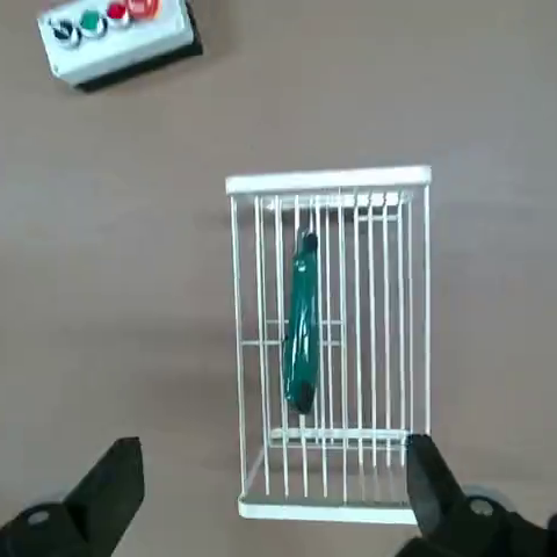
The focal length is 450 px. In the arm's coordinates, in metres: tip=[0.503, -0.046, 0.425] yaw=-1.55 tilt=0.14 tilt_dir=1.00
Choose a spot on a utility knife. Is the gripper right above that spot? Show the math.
Utility knife: pixel (303, 324)
Where the gripper would land: (336, 311)
Error right in the picture ≈ -0.025 m
Error up in the picture ≈ 0.001 m
Picture right, in the arm's axes = (cos(yaw), sin(yaw)) = (cos(-1.55), sin(-1.55)) = (0.021, -1.000)
Picture up, in the arm's axes = (-sin(yaw), cos(yaw)) = (1.000, 0.021)
Move = error right × picture right + error up × picture up = -0.025 × (0.021, -1.000) + 0.001 × (1.000, 0.021) = (0.000, 0.025) m
New position = tip + move = (0.503, -0.046) + (0.000, 0.025) = (0.503, -0.021) m
Distance to move = √(0.000² + 0.025²) = 0.025 m
Lined up (within 0.02 m)? 0.025 ≥ 0.02, so no
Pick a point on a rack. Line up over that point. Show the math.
Rack: pixel (417, 301)
Where the gripper would land: (336, 311)
Error right in the picture ≈ 0.099 m
Error up in the picture ≈ 0.012 m
Picture right, in the arm's axes = (cos(yaw), sin(yaw)) = (cos(-1.55), sin(-1.55)) = (0.021, -1.000)
Picture up, in the arm's axes = (-sin(yaw), cos(yaw)) = (1.000, 0.021)
Move = error right × picture right + error up × picture up = 0.099 × (0.021, -1.000) + 0.012 × (1.000, 0.021) = (0.014, -0.099) m
New position = tip + move = (0.503, -0.046) + (0.014, -0.099) = (0.517, -0.145) m
Distance to move = √(0.014² + (-0.099)²) = 0.100 m
Lined up before moving (within 0.02 m)? 0.100 ≥ 0.02, so no
